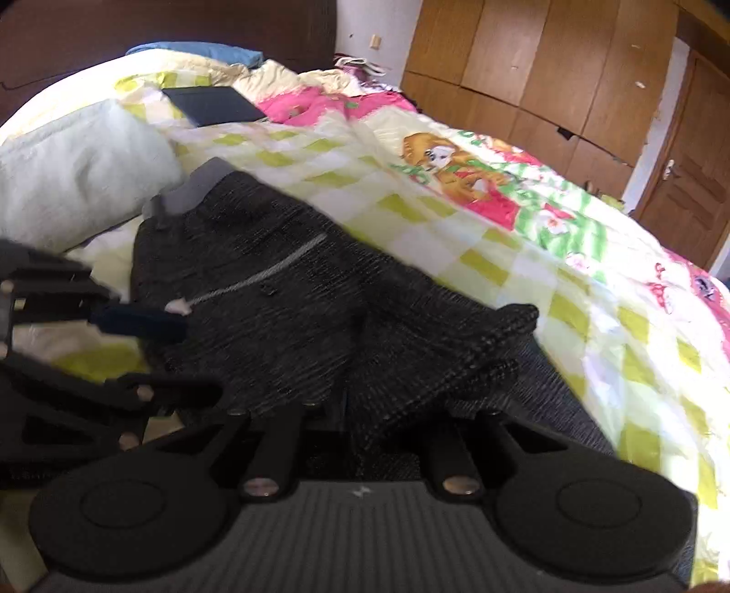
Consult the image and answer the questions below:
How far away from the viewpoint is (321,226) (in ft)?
0.847

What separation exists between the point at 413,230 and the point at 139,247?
0.260 metres

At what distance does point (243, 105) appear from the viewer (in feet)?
2.256

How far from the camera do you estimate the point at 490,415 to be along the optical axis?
8.5cm

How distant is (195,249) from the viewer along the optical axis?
0.246m

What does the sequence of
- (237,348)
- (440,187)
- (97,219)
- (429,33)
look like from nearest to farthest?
1. (237,348)
2. (97,219)
3. (440,187)
4. (429,33)

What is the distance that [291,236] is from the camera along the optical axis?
254mm

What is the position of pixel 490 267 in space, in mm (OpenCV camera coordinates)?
(137, -39, 342)

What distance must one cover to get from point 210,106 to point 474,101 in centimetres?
187.8

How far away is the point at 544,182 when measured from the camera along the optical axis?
80.9 centimetres

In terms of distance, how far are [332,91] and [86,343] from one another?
127.6 cm

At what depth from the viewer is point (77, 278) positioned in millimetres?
127

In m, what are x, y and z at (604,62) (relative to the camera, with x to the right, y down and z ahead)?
(1.458, -1.451, 1.227)

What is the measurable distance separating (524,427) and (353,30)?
201.0 cm

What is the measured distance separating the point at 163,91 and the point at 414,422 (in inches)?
30.45

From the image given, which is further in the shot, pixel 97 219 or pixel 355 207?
pixel 355 207

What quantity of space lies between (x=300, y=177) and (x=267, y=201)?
0.563 ft

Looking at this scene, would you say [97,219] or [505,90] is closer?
[97,219]

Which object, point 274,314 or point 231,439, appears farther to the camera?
point 274,314

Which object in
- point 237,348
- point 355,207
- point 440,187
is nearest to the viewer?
point 237,348

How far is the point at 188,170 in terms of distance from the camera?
0.364 meters

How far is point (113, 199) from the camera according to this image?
0.846 feet

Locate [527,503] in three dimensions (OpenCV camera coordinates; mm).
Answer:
(29, 35, 47)
